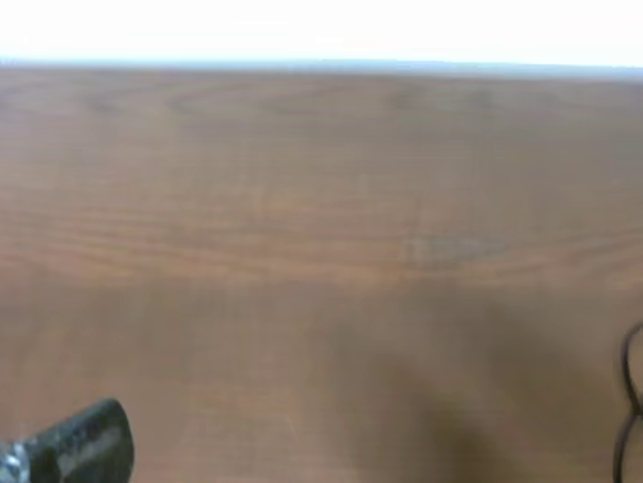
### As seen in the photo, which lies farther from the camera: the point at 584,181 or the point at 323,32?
The point at 323,32

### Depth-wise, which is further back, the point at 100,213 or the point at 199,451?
The point at 100,213

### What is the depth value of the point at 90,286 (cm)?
Around 45.5cm

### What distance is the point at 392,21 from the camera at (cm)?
Around 62.5cm

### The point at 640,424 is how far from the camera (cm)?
Around 33.4cm

